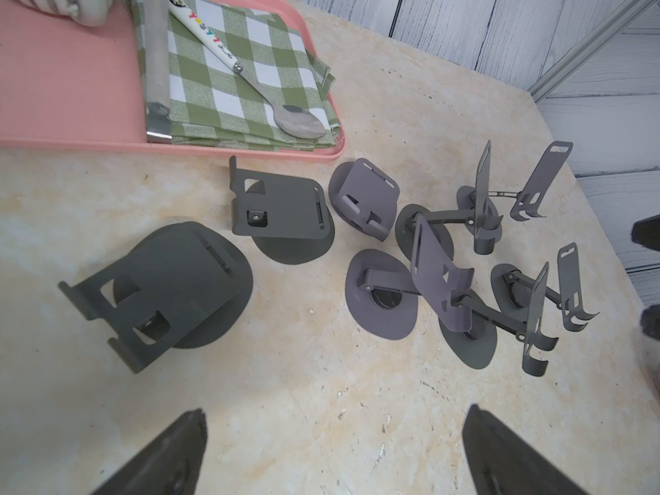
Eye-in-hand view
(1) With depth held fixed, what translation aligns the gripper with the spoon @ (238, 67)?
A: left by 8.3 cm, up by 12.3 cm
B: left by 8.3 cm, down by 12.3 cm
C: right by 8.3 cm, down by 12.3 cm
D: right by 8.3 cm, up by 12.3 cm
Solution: A: left by 8.3 cm, up by 12.3 cm
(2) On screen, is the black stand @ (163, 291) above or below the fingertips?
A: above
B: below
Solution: A: above
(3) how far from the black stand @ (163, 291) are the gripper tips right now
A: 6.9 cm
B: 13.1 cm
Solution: B: 13.1 cm
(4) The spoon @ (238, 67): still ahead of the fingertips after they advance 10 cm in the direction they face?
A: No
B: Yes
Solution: B: Yes
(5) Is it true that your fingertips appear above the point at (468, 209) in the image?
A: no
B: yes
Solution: A: no
